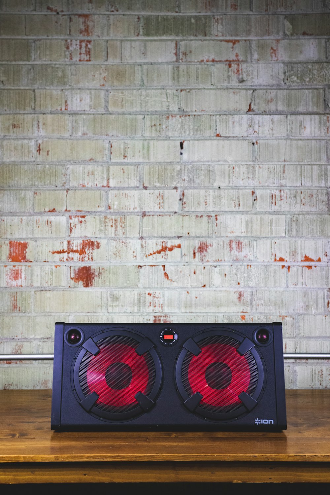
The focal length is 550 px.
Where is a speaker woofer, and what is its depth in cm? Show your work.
Pixel: (219, 375)
Edge pixels: (199, 333), (240, 415)
Span in pixels = √((240 - 199)² + (415 - 333)²) = 92 px
Physical span ≈ 25.9 cm
Distance from the camera = focal length · physical span / span in pixels = 550 · 25.9 / 92 = 154.8 cm
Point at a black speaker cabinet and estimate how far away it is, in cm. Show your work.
Pixel: (168, 376)
Edge pixels: (53, 376), (283, 378)
Span in pixels = √((283 - 53)² + (378 - 376)²) = 230 px
Physical span ≈ 64.4 cm
Distance from the camera = focal length · physical span / span in pixels = 550 · 64.4 / 230 = 154.0 cm
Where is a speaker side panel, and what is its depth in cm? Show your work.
Pixel: (57, 376)
Edge pixels: (55, 428), (59, 321)
Span in pixels = √((59 - 55)² + (428 - 321)²) = 107 px
Physical span ≈ 29.8 cm
Distance from the camera = focal length · physical span / span in pixels = 550 · 29.8 / 107 = 153.2 cm
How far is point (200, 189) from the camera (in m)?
2.069
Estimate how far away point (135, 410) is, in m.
1.512
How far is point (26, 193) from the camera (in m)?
2.064
